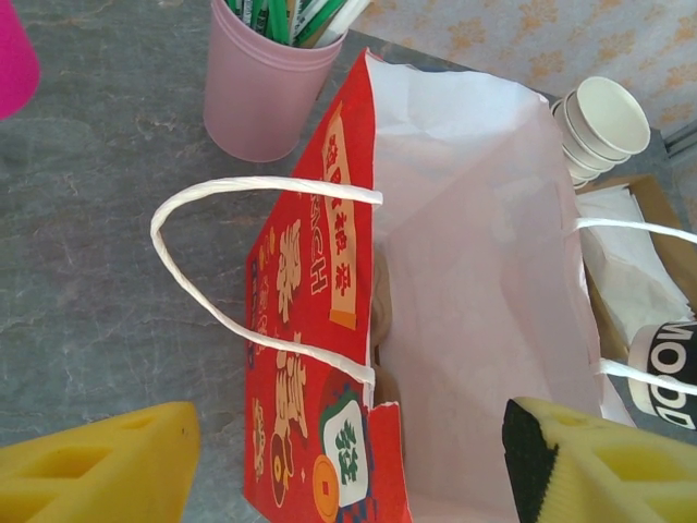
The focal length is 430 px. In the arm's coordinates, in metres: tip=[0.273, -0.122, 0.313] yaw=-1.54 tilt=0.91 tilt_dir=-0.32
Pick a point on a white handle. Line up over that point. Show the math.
White handle: pixel (362, 373)
Where the gripper would land: (208, 430)
Offset right in the image ≈ 0.023 m
Offset up in the image ≈ 0.017 m
Image right, in the arm's axes = (cos(yaw), sin(yaw)) = (cos(-1.54), sin(-1.54)) = (0.031, -1.000)
Image up, in the arm's axes = (-sin(yaw), cos(yaw)) = (1.000, 0.031)
Move = offset right × image right + offset up × image up = 0.023 × (0.031, -1.000) + 0.017 × (1.000, 0.031) = (0.018, -0.022) m
Target = tip + move = (0.273, -0.122) + (0.018, -0.022) = (0.291, -0.144) m
Distance to move = √(0.018² + (-0.022)²) = 0.028 m
Lined up before the move (within 0.02 m)? 0.028 ≥ 0.02, so no
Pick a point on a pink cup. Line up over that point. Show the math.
Pink cup: pixel (265, 84)
Where the gripper would land: (208, 430)
Offset right in the image ≈ 0.005 m
Offset up in the image ≈ 0.266 m
Image right, in the arm's axes = (cos(yaw), sin(yaw)) = (cos(-1.54), sin(-1.54)) = (0.031, -1.000)
Image up, in the arm's axes = (-sin(yaw), cos(yaw)) = (1.000, 0.031)
Move = offset right × image right + offset up × image up = 0.005 × (0.031, -1.000) + 0.266 × (1.000, 0.031) = (0.266, 0.003) m
Target = tip + move = (0.273, -0.122) + (0.266, 0.003) = (0.539, -0.119) m
Distance to move = √(0.266² + 0.003²) = 0.266 m
Lined up before the move (within 0.02 m)? 0.266 ≥ 0.02, so no
